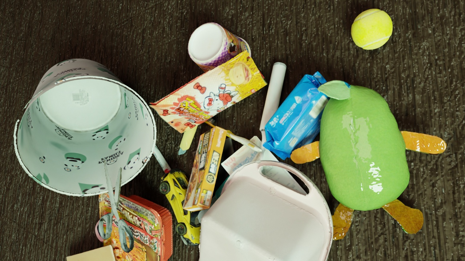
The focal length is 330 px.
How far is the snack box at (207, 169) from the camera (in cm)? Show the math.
Edges: (215, 126), (195, 211)
Real size across the view ≈ 16.3 cm
Size in pixels = √((215 − 195)² + (211 − 126)²) = 87 px
Distance = focal length × real size / size in pixels = 330 × 16.3 / 87 = 61.8 cm
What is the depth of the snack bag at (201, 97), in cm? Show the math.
Edges: (163, 119), (257, 66)
Real size across the view ≈ 20.7 cm
Size in pixels = √((257 − 163)² + (119 − 66)²) = 108 px
Distance = focal length × real size / size in pixels = 330 × 20.7 / 108 = 63.2 cm
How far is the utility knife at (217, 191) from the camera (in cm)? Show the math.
Edges: (261, 146), (194, 221)
Real size across the view ≈ 18.9 cm
Size in pixels = √((261 − 194)² + (221 − 146)²) = 101 px
Distance = focal length × real size / size in pixels = 330 × 18.9 / 101 = 61.8 cm
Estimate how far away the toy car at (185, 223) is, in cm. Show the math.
Edges: (168, 172), (198, 244)
Real size across the view ≈ 15.4 cm
Size in pixels = √((198 − 168)² + (244 − 172)²) = 78 px
Distance = focal length × real size / size in pixels = 330 × 15.4 / 78 = 65.2 cm
